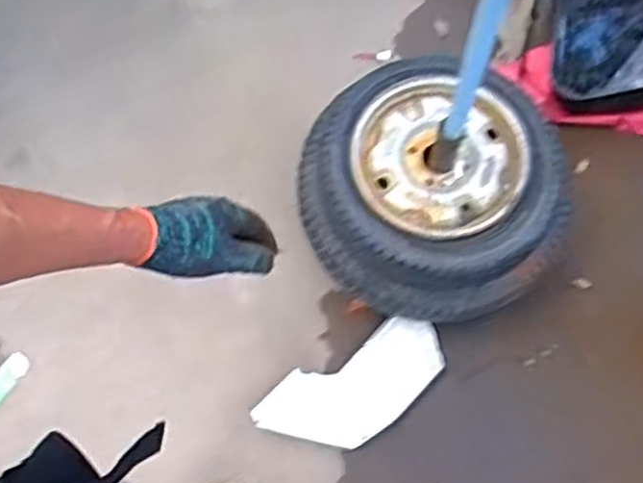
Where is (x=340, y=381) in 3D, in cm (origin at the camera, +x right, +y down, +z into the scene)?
(4.0, 29.3, 153.2)

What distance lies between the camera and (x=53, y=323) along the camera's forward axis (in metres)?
1.66

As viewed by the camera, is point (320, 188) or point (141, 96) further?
point (141, 96)

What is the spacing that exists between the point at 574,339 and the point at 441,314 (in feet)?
1.15

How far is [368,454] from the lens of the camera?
149.0 centimetres

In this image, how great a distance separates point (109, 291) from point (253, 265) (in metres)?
1.05

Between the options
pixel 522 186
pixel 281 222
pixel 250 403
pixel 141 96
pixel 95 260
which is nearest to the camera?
pixel 95 260

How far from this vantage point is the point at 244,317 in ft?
5.34

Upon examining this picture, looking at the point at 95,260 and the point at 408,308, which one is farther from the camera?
the point at 408,308

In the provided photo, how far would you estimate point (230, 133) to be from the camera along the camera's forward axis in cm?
183.0

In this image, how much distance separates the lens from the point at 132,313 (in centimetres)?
164.9

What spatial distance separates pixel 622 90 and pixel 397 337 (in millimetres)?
799

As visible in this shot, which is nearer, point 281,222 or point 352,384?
point 352,384

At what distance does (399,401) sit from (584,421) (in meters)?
0.38

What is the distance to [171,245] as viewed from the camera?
25.58 inches

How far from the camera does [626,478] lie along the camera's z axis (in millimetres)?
1454

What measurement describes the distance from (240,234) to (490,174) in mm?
785

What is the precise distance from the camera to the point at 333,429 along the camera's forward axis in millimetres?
1502

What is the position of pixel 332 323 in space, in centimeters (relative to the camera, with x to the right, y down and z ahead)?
(2.3, 18.0, 160.2)

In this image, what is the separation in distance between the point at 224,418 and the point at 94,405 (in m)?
0.29

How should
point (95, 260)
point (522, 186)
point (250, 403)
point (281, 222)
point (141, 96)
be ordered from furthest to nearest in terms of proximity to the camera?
point (141, 96), point (281, 222), point (250, 403), point (522, 186), point (95, 260)

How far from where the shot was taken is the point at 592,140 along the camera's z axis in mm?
1742

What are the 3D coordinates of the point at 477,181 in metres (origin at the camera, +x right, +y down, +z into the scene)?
(0.295, -0.114, 1.379)
